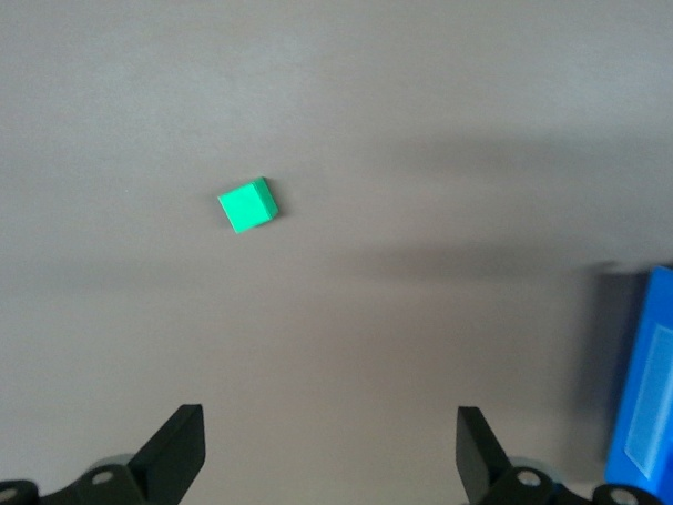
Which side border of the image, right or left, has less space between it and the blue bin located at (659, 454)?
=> Right
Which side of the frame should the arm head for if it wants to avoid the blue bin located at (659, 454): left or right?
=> Left
